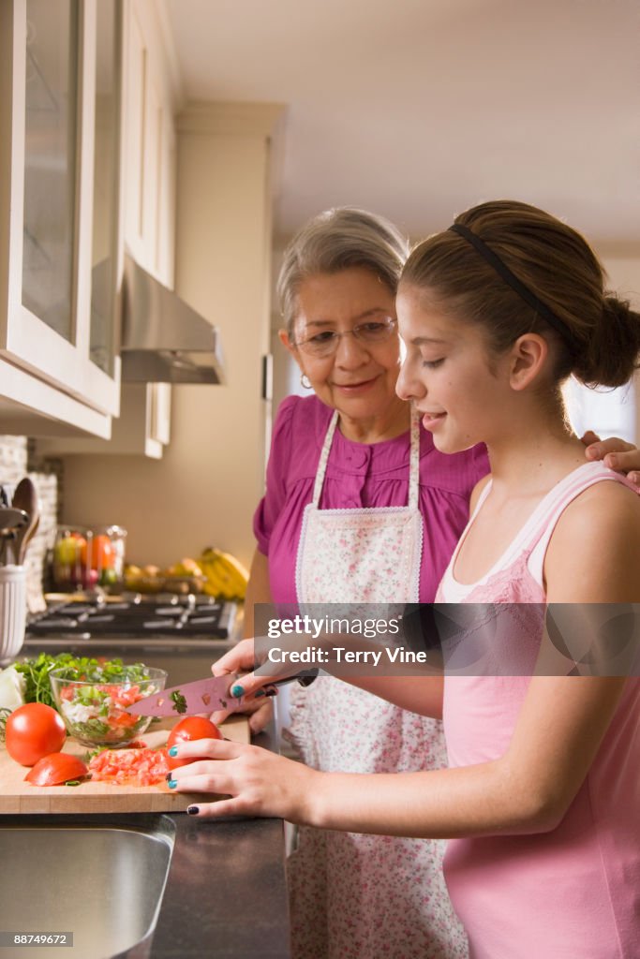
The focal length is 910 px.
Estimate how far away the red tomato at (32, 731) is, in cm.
100.4
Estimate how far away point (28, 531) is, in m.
1.594
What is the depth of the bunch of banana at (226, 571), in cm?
285.0
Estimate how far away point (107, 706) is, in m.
1.087
